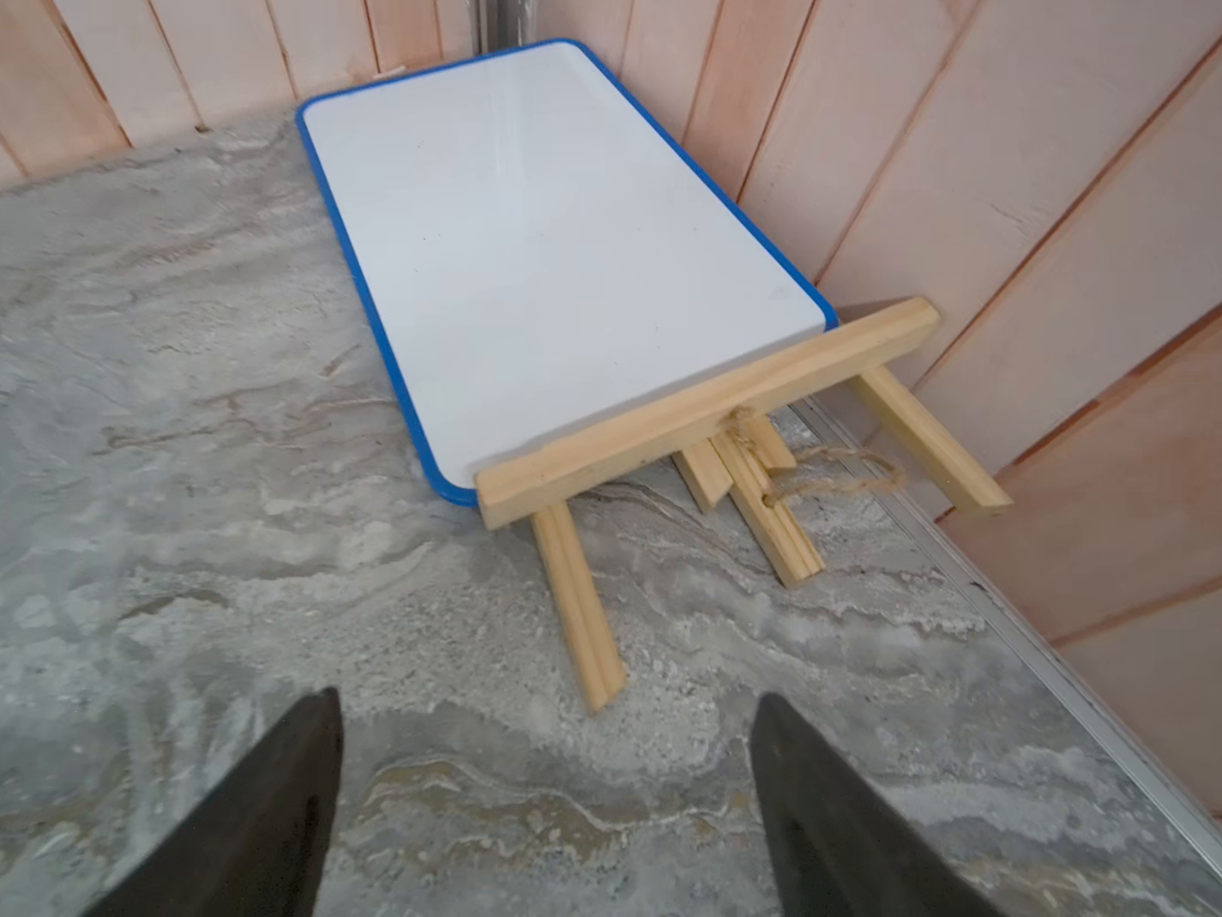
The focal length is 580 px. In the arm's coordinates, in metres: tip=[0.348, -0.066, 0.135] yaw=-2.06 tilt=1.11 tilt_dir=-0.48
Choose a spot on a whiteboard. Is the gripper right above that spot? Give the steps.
Whiteboard: at (556, 245)
Spot straight below the gripper: (550, 793)
Gap right in the picture ~ 0.002 m
Gap up in the picture ~ 0.239 m
Picture right, in the arm's axes = (cos(yaw), sin(yaw)) = (cos(-2.06), sin(-2.06)) = (-0.470, -0.883)
Picture up, in the arm's axes = (-sin(yaw), cos(yaw)) = (0.883, -0.470)
Move = gap right * picture right + gap up * picture up = 0.002 * (-0.470, -0.883) + 0.239 * (0.883, -0.470) = (0.210, -0.114) m
Target = tip + move = (0.348, -0.066) + (0.210, -0.114) = (0.558, -0.180) m
Length of the move = sqrt(0.210**2 + (-0.114)**2) = 0.239 m
Lined up (within 0.02 m)? 0.239 >= 0.02, so no
